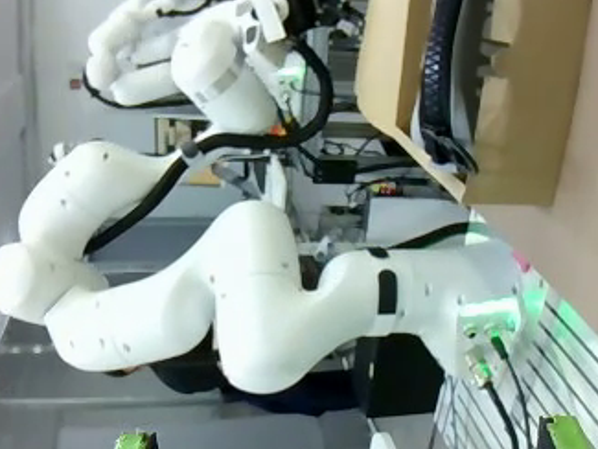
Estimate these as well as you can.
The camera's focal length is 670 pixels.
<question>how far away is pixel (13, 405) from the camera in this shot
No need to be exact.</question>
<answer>Pixel (13, 405) sits about 157 in away.</answer>
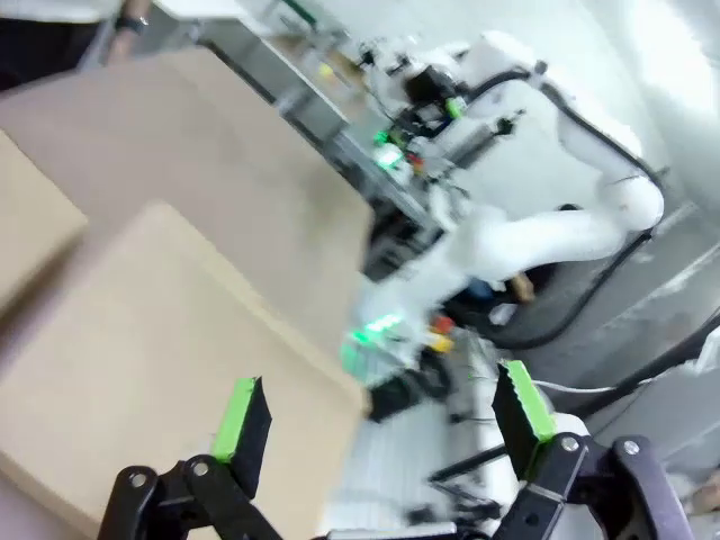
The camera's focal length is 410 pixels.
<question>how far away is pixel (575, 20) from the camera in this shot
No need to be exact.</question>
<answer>Pixel (575, 20) sits about 105 in away.</answer>
